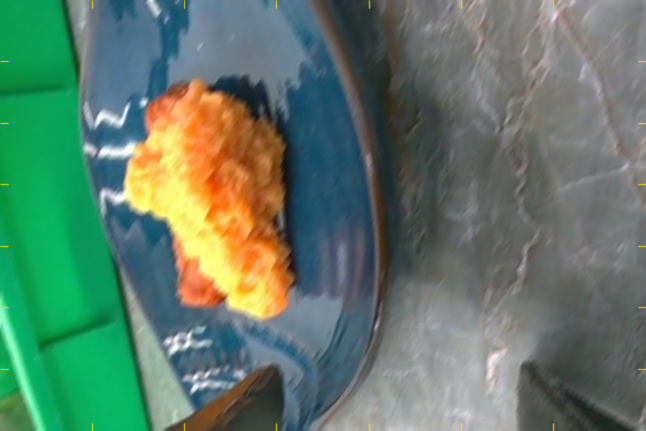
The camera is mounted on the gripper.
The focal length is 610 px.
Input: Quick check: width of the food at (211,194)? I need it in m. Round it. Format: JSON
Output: {"estimate_m": 0.04}
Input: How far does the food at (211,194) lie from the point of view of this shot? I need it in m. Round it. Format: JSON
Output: {"estimate_m": 0.16}
